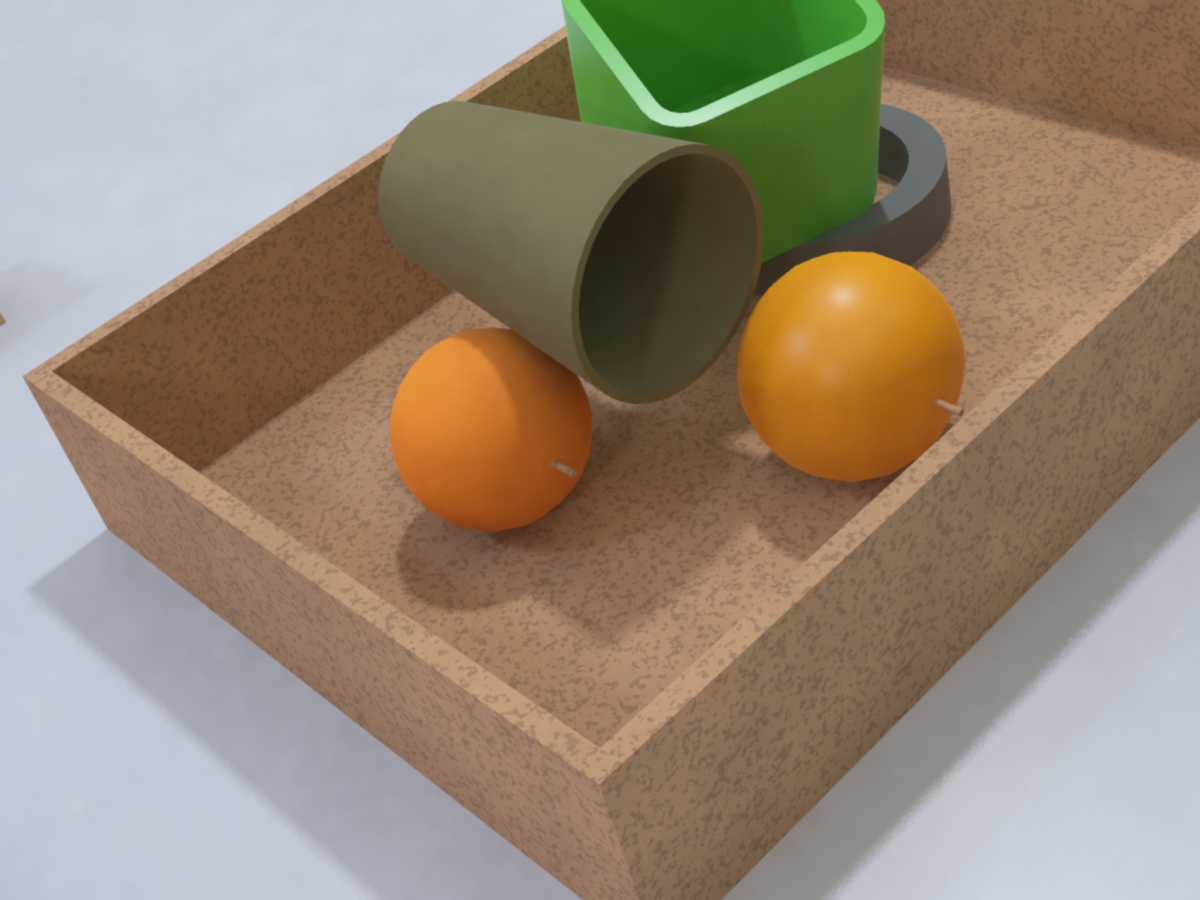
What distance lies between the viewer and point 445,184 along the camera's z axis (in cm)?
55.6

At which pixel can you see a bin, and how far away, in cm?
[765,124], 57.6 cm

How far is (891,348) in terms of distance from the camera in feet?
1.712

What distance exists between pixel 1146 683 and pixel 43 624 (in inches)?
14.85

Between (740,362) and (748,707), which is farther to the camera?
(740,362)

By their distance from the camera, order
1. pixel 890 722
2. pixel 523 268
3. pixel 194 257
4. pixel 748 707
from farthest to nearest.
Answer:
pixel 194 257, pixel 523 268, pixel 890 722, pixel 748 707

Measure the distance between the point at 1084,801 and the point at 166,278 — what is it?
1.604 ft

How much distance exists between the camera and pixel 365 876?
49.5 centimetres

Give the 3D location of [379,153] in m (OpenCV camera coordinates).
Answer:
(-0.086, -0.115, 0.665)

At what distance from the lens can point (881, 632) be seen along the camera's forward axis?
0.470 meters

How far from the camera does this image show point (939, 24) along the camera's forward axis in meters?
0.734

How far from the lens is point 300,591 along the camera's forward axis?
19.60 inches

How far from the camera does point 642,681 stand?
524 millimetres

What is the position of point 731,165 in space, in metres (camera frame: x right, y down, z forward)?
(0.041, -0.089, 0.533)

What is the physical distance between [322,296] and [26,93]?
0.399 meters

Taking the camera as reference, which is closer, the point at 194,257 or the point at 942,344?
the point at 942,344

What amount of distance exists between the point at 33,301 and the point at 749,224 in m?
0.389

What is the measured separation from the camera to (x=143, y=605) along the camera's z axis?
1.995 feet
